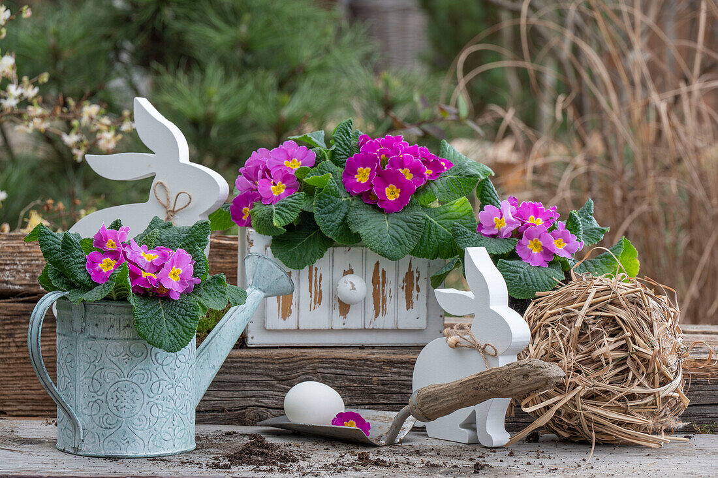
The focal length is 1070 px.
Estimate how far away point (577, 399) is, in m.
1.03
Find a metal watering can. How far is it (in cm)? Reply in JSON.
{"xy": [135, 372], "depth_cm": 100.8}
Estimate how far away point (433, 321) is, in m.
1.24
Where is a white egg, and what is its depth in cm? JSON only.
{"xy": [312, 403], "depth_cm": 109.8}
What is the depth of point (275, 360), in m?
1.18
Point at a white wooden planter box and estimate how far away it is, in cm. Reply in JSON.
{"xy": [339, 320], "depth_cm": 121.1}
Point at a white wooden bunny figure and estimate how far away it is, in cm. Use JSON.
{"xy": [468, 359], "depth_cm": 106.8}
